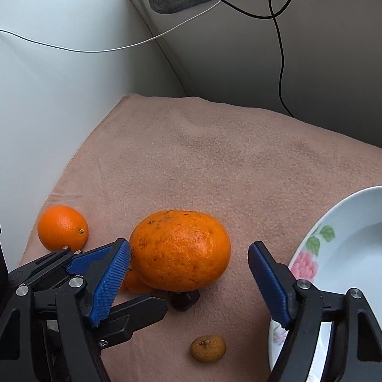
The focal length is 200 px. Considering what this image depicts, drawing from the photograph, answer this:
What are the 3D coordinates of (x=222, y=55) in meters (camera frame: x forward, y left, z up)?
(0.306, -0.059, 0.252)

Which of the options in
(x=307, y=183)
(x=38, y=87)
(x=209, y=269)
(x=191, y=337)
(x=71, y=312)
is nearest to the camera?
(x=71, y=312)

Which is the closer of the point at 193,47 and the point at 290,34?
the point at 290,34

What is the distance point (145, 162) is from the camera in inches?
9.69

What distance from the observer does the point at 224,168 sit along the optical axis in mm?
196

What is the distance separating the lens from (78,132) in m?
0.312

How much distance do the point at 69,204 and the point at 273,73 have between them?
1.318 feet

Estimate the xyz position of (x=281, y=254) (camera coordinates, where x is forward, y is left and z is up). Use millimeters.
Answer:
(141, -71, -50)

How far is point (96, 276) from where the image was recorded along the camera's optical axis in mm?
76

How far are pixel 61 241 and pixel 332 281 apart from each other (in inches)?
10.62

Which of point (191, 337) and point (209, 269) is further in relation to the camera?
point (191, 337)

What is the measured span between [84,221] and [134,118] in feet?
0.599

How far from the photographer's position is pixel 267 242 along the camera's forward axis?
150 millimetres

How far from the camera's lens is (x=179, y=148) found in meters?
0.232

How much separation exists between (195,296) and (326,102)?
34.2cm

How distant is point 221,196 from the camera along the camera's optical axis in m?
0.184

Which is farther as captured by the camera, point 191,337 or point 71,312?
point 191,337

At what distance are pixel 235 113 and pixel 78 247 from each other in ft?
0.830

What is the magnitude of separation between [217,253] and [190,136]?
0.518 ft

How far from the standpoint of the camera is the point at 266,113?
0.209 metres

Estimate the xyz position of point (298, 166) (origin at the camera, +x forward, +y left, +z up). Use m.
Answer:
(0.167, -0.101, 0.023)

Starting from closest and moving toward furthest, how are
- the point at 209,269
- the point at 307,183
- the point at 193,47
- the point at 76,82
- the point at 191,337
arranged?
1. the point at 209,269
2. the point at 191,337
3. the point at 307,183
4. the point at 76,82
5. the point at 193,47

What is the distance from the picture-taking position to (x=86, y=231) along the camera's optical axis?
223 millimetres
